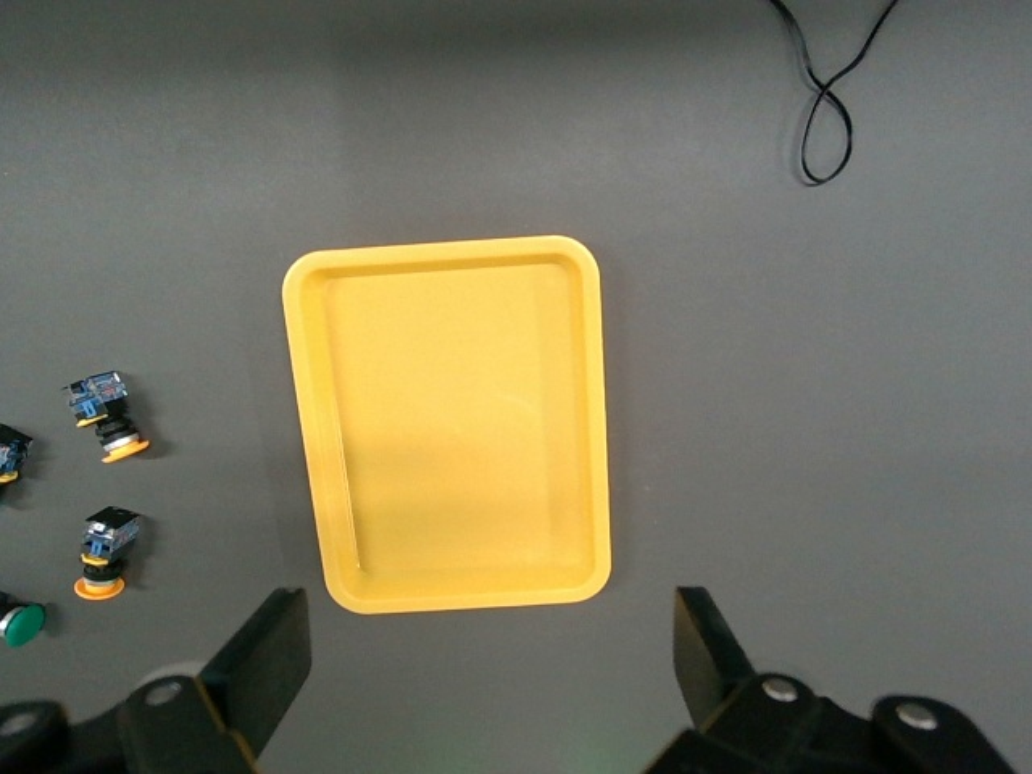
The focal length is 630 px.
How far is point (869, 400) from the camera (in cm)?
56.6
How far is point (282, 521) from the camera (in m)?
0.598
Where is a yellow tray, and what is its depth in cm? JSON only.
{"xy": [453, 426], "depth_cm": 57.3}
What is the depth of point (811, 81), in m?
0.507
